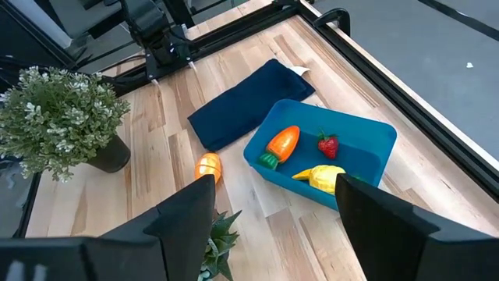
If the next step is grabbing the yellow lemon, which way, left or right in the camera image, should the gripper head?

right

With a left-right mirroring error, which side of the gripper would the small strawberry located at (327,146) show up on in the camera image, left or right?

left

